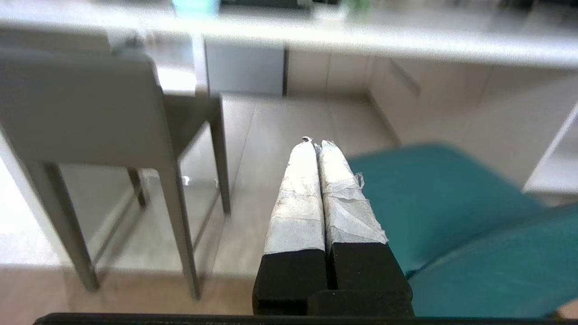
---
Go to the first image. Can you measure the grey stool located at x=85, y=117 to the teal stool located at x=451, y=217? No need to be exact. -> 73 centimetres
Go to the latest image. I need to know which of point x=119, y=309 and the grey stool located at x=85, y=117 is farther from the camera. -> point x=119, y=309
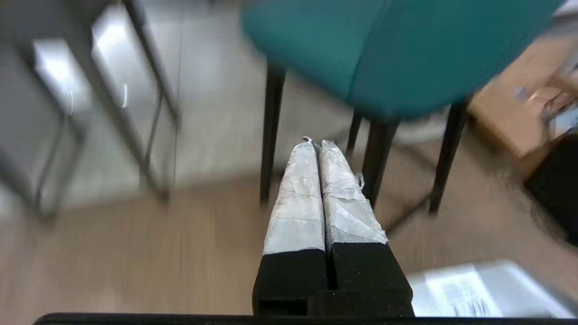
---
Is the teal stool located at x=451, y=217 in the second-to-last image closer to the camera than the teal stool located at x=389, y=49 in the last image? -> nope
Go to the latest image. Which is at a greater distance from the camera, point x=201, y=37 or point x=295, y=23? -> point x=201, y=37
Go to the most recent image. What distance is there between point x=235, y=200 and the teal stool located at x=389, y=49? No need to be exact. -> 75 centimetres
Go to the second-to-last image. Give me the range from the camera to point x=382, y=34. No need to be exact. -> 62 centimetres
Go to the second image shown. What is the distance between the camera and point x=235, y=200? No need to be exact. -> 97 centimetres
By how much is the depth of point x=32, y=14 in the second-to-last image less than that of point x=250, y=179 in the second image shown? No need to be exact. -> 44 centimetres
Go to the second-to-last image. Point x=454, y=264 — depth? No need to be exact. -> 31 centimetres
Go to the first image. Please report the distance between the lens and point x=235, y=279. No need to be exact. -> 105 centimetres
